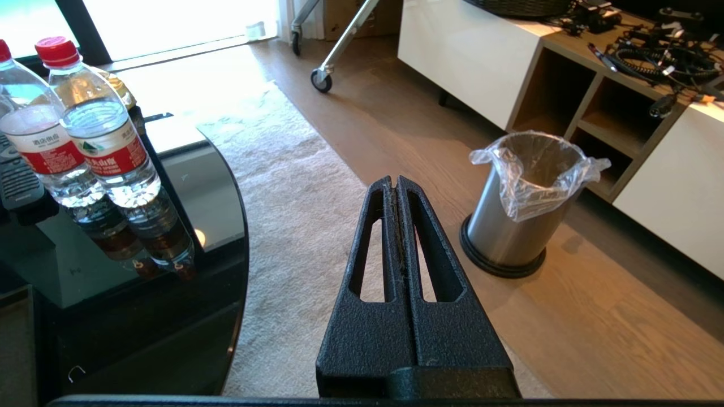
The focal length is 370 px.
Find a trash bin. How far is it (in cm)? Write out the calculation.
Position in the image: (541, 171)
Opposite edges: (471, 259), (556, 136)
Apparent size = sqrt((556 - 471)^2 + (259 - 136)^2) = 150 px
Physical size: about 36.6 cm
Depth = focal length * physical size / apparent size = 370 * 36.6 / 150 = 90.3 cm
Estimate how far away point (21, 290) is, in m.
0.39
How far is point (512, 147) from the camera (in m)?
0.87
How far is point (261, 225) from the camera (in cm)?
104.0
